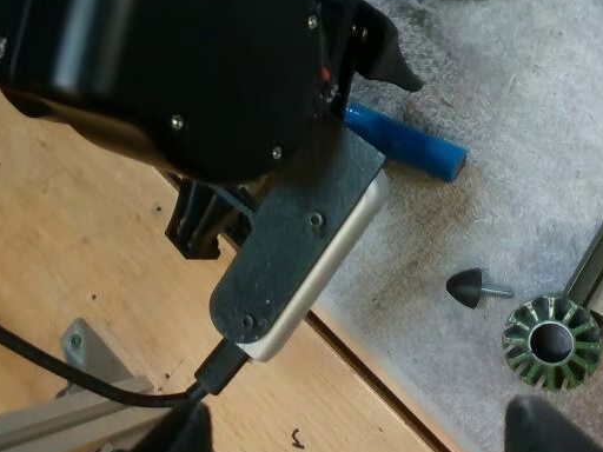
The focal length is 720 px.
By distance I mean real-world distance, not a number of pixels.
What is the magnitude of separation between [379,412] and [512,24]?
0.205 m

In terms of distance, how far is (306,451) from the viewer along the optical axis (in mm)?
383

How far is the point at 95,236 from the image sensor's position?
0.440 metres

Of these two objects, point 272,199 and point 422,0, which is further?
point 422,0

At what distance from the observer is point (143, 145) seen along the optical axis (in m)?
0.177

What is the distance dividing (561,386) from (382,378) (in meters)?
0.099

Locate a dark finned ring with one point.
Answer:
(550, 344)

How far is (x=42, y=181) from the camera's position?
0.457 meters

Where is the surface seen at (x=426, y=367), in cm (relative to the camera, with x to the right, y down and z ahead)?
(6.3, 7.2, 35.9)

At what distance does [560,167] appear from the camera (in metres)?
0.339

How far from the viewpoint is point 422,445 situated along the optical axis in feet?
1.176

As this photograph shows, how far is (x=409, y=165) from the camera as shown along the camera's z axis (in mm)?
361

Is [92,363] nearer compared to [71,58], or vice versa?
[71,58]

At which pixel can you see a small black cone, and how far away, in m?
[471, 288], 0.337 m

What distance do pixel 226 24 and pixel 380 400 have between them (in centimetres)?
24.6

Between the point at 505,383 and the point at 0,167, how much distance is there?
1.110 ft

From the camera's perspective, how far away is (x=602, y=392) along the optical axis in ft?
1.070

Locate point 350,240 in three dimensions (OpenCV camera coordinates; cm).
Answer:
(1.6, 0.5, 23.4)

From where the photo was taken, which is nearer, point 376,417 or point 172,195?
point 376,417
